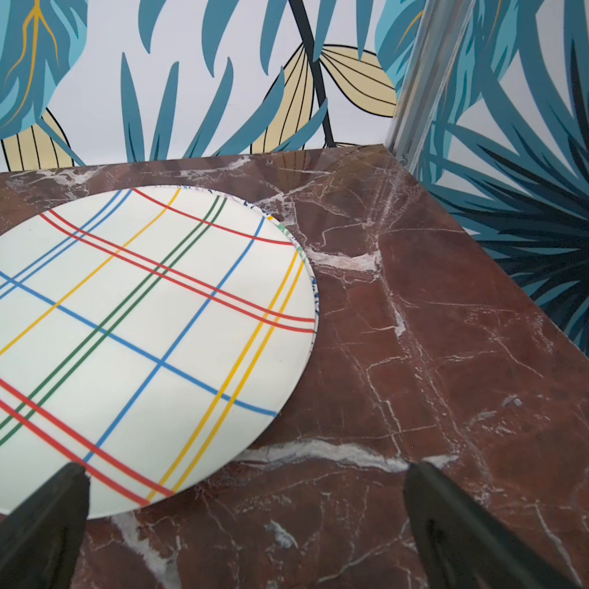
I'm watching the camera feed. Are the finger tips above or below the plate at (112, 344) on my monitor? below
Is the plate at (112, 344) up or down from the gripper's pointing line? down
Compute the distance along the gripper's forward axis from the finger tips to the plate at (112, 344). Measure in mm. 114
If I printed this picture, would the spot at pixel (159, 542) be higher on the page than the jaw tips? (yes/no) no
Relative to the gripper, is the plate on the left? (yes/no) yes
